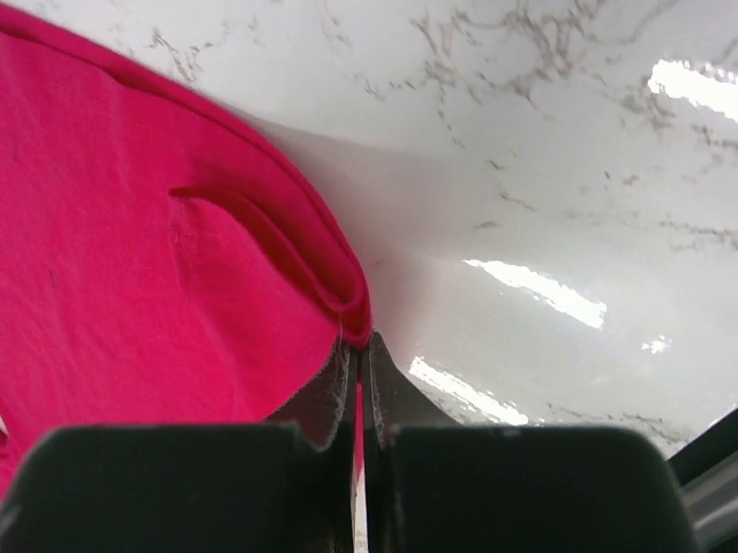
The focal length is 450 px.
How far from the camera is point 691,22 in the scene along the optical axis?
114 millimetres

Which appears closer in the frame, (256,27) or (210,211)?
(256,27)

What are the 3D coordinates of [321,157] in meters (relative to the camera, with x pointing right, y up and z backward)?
(-0.017, 0.046, -0.172)

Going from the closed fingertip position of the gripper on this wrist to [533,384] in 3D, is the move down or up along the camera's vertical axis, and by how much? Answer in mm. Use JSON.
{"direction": "down", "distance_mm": 22}

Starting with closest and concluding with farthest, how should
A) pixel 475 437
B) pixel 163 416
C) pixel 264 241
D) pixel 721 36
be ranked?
1. pixel 475 437
2. pixel 721 36
3. pixel 264 241
4. pixel 163 416

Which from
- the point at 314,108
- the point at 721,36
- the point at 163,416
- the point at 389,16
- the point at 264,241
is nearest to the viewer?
the point at 721,36

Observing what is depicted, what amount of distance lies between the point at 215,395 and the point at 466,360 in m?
0.153

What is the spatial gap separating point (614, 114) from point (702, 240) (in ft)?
0.154

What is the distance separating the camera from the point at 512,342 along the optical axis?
0.176 metres

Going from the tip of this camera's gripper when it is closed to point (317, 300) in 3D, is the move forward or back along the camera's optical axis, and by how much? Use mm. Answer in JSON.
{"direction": "forward", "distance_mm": 40}

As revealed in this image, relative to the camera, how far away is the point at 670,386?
6.27 inches

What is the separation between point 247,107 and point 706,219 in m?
0.161

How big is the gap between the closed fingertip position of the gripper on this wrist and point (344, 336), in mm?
14

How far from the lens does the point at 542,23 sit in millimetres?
126

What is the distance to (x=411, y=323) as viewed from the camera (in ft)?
0.629

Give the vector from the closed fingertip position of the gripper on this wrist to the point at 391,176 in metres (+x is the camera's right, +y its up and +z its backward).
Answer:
(0.011, 0.057, -0.016)

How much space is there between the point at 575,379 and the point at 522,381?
20mm

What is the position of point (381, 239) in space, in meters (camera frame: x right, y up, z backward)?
(0.006, 0.015, -0.178)

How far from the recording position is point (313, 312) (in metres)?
0.193

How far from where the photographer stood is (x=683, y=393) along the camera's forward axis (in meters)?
0.158

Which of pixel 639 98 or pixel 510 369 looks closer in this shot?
pixel 639 98

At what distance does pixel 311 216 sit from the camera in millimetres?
180

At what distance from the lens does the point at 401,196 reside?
16.6cm

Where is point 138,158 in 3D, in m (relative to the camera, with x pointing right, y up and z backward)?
(-0.105, 0.055, -0.206)

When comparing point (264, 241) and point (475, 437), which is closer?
point (475, 437)

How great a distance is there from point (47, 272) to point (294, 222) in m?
0.196
